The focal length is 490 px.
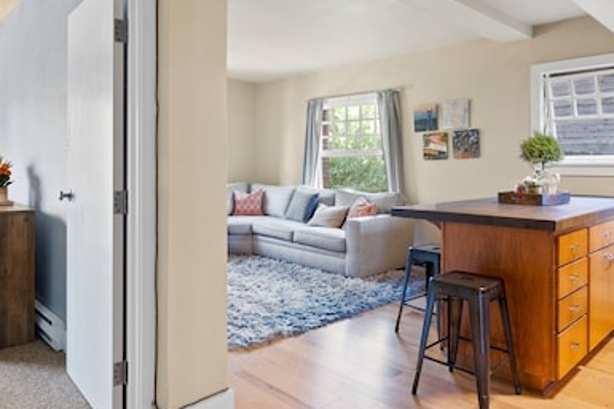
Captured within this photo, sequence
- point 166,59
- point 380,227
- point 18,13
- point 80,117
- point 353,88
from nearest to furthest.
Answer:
1. point 166,59
2. point 80,117
3. point 18,13
4. point 380,227
5. point 353,88

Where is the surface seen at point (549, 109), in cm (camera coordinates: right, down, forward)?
(220, -87, 442)

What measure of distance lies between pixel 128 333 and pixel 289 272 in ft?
9.72

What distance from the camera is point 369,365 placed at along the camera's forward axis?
9.33ft

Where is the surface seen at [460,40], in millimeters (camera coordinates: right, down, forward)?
(1559, -1674, 4899)

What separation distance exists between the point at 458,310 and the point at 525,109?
8.53 feet

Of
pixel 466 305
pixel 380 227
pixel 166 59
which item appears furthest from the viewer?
pixel 380 227

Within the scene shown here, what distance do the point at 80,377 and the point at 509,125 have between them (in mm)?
4051

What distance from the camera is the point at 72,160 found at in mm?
2455

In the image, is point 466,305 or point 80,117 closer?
point 80,117

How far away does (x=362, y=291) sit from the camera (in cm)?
431

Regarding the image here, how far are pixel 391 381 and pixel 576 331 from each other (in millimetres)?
1008

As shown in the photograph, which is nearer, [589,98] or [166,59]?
[166,59]

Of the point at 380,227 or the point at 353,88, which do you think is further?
the point at 353,88

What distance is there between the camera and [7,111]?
4264mm

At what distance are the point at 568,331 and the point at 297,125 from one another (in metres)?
4.78

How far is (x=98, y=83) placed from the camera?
7.01 feet

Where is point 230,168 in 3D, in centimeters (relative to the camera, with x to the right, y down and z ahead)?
(-109, -52, 692)

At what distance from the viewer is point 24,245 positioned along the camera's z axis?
3.08 m

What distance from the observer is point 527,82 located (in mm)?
4462

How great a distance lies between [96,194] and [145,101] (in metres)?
0.53

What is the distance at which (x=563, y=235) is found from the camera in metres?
2.44

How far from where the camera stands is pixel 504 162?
4.69 m
